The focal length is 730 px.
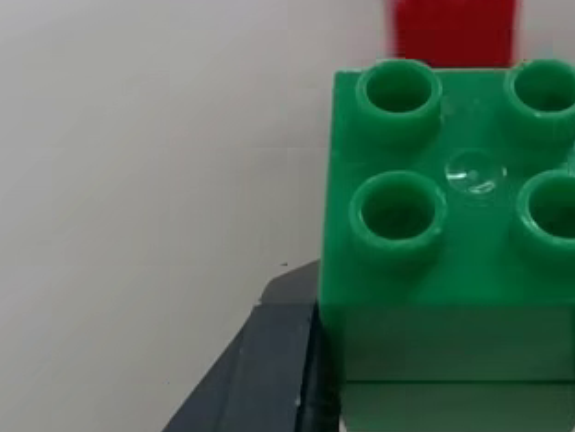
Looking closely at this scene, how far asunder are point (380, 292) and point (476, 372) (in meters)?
0.016

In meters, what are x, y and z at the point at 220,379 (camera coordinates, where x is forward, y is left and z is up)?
(0.068, 0.006, -0.015)

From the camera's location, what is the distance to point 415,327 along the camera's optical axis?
0.237ft

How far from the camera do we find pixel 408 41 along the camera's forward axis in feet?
0.538

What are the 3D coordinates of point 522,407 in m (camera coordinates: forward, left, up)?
(0.082, -0.028, -0.023)

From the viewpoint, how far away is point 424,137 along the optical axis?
80mm

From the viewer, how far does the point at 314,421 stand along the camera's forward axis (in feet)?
0.219

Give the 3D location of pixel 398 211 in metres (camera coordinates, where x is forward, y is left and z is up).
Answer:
(0.076, -0.012, 0.001)

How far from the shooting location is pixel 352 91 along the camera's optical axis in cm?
8.7

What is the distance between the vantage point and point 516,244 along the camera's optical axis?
70 mm

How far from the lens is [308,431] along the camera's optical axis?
6.4 cm

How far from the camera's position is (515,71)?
3.18 inches

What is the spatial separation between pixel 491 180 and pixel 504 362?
2.0cm

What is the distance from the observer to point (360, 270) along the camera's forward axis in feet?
0.239
